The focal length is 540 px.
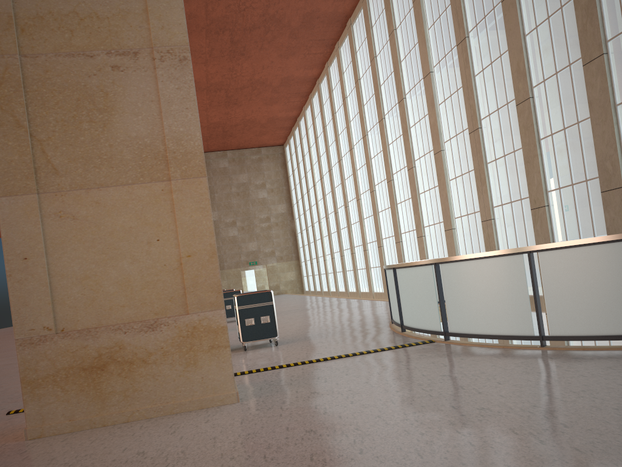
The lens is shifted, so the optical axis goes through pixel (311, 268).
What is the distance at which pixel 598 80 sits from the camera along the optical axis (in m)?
14.3

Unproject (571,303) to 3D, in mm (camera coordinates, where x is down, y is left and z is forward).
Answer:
(573, -4281, 8819)

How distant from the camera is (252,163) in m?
62.7

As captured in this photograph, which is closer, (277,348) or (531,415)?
(531,415)

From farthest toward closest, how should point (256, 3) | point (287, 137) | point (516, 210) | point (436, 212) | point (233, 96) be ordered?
point (287, 137) > point (233, 96) > point (256, 3) > point (436, 212) > point (516, 210)

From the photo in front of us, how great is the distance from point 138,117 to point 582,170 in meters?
12.8

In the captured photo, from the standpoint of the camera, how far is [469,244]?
22636 mm

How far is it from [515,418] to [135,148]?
253 inches

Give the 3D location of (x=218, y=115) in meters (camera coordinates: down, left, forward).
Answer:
(-13.98, 8.39, 48.98)

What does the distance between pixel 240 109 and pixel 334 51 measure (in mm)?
13058

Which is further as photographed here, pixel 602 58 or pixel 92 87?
pixel 602 58

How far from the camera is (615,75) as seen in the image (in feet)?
45.5

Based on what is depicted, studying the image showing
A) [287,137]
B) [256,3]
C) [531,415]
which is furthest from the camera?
[287,137]

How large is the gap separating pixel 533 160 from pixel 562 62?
3.03 meters

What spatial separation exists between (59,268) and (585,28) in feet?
47.3

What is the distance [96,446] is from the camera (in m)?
6.86

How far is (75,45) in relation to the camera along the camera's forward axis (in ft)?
26.5

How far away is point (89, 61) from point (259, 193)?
55.0 m

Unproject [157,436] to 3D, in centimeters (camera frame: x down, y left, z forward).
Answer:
(216, 198, 695)

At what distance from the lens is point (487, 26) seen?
63.1 ft

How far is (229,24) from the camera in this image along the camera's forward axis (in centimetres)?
3221

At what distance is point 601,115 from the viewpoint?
14337mm

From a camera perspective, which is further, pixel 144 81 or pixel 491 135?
pixel 491 135
